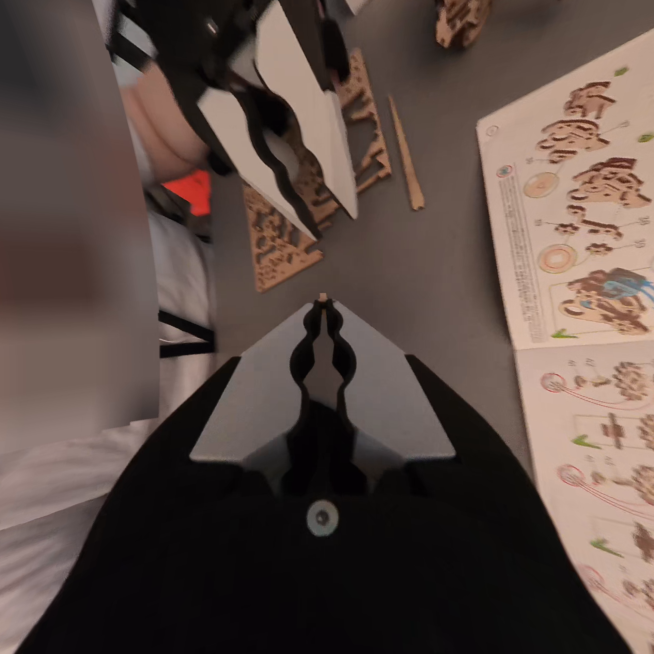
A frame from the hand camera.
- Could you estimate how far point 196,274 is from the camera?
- 38.4 cm
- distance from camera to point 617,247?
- 12.7 cm
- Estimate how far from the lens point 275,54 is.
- 13.8 cm
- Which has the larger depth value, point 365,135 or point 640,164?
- Point 365,135
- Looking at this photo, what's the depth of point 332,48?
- 15.3 cm
